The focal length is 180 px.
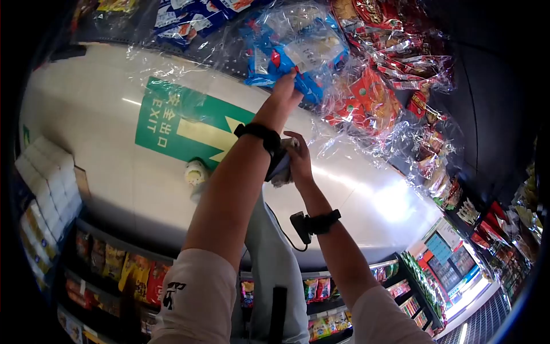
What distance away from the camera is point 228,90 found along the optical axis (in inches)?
21.70

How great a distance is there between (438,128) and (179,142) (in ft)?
4.19

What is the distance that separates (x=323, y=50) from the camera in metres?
0.31

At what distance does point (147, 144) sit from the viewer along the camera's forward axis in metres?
0.58

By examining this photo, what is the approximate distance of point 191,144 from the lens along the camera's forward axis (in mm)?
658

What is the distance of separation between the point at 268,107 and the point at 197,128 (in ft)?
1.38

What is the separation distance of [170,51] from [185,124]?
0.31m

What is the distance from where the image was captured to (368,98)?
43.2 centimetres

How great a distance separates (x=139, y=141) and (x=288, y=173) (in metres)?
0.66

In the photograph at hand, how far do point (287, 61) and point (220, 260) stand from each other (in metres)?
0.38

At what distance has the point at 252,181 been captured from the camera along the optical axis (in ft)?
0.81

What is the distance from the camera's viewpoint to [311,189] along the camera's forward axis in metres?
0.35

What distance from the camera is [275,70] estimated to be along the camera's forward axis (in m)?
0.33

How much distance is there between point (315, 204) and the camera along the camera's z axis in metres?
0.35

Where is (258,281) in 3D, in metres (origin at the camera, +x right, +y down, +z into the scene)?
(-0.058, 0.287, 0.387)

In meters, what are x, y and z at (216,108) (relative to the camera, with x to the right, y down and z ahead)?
(-0.245, -0.234, 0.612)

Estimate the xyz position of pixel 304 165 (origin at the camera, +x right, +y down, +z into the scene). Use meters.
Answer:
(0.048, -0.011, 0.350)
